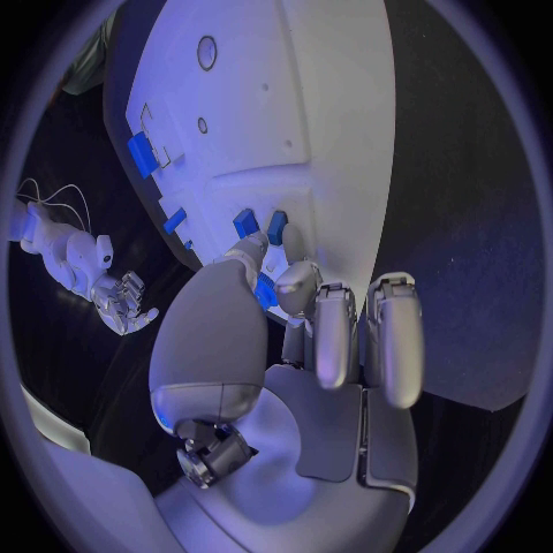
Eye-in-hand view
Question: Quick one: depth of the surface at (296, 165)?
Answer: The depth is 9.2 centimeters.

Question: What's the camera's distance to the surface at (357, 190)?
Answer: Its depth is about 8.1 centimeters.

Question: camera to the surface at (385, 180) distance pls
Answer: Close to 6.7 centimeters.

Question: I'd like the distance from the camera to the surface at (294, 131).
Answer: 7.4 centimeters or so.

